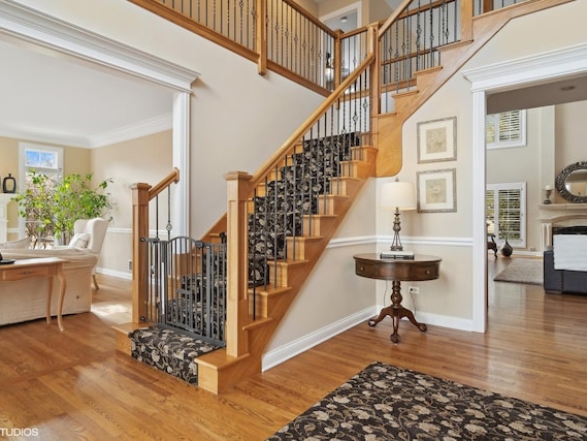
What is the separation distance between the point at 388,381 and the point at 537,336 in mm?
1941

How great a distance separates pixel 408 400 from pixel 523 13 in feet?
11.5

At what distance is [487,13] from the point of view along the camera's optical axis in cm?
347

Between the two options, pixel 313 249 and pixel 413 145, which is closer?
pixel 313 249

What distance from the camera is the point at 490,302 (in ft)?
15.7

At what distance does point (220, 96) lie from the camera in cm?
397

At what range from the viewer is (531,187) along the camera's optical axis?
400 inches

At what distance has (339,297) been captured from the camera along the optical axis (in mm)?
3491

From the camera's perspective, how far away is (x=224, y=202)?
400 cm

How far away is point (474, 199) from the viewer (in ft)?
11.6

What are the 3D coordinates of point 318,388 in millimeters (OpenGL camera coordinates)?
(163, -1121, -2355)

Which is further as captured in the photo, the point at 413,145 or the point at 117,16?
the point at 413,145

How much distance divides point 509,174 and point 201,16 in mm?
9649

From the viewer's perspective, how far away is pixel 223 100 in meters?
4.01

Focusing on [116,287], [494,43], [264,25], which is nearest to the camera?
[494,43]

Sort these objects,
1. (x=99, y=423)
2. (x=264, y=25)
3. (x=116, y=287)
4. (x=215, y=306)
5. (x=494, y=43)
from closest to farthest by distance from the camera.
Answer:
(x=99, y=423) → (x=215, y=306) → (x=494, y=43) → (x=264, y=25) → (x=116, y=287)

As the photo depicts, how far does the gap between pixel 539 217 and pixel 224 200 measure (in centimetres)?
961

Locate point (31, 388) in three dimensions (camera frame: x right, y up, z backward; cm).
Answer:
(-174, -111, -229)

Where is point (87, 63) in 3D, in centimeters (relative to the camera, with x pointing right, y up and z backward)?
(-173, 131, -290)

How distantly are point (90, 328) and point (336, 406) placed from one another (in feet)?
9.02

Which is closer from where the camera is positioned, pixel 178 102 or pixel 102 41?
pixel 102 41

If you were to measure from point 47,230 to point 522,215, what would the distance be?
11842 millimetres

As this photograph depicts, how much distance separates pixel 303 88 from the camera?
17.3 ft
